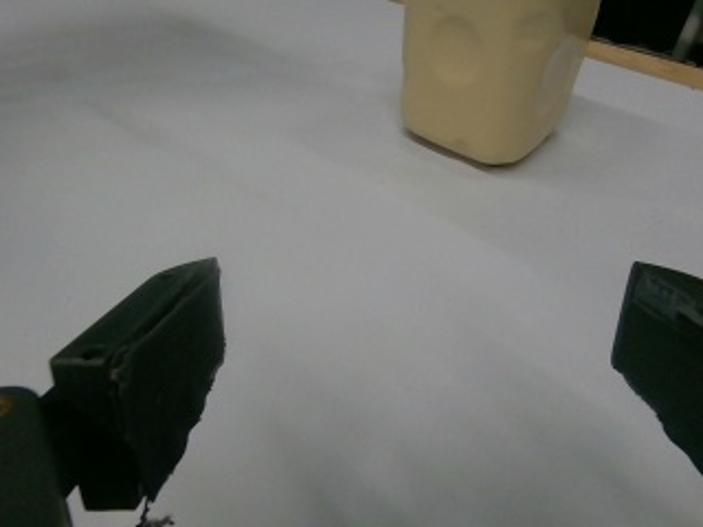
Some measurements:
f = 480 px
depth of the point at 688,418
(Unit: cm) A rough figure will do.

7 centimetres

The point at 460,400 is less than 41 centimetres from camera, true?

yes

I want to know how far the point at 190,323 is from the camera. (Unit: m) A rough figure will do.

0.08 metres

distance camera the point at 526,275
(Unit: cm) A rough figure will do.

21 centimetres

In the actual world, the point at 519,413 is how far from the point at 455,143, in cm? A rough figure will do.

16 centimetres

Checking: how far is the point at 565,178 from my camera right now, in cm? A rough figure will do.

26 centimetres

